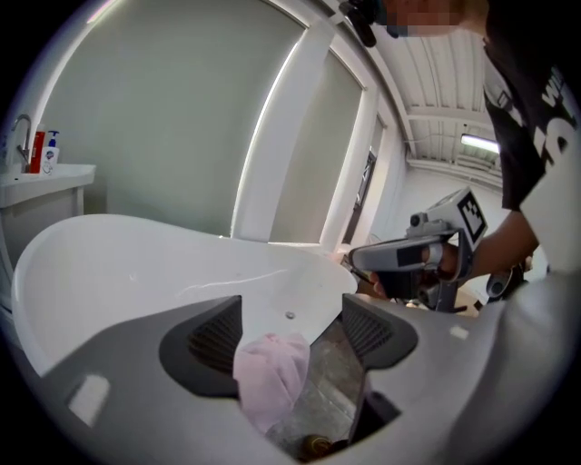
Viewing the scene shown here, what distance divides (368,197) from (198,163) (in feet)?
7.22

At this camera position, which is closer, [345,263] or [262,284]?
[262,284]

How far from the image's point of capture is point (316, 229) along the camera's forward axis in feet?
4.86

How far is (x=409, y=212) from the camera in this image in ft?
8.22

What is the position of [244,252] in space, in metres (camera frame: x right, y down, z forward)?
(-0.291, 0.132, 0.787)

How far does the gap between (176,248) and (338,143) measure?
5.183 feet

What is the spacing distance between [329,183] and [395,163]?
1635 mm

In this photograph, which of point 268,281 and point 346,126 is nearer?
point 268,281

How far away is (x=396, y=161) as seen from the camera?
1913 mm

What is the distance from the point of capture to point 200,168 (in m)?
0.67

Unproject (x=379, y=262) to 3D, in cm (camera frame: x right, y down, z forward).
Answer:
(9.5, 3.4, 13.4)

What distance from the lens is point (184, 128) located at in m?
0.53

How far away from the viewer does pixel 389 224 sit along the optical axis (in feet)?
8.57

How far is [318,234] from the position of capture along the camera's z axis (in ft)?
5.03

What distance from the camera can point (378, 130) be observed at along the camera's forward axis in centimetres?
165.3

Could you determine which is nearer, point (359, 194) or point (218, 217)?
point (218, 217)

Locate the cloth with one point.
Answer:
(270, 376)

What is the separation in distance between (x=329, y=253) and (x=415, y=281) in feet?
4.28
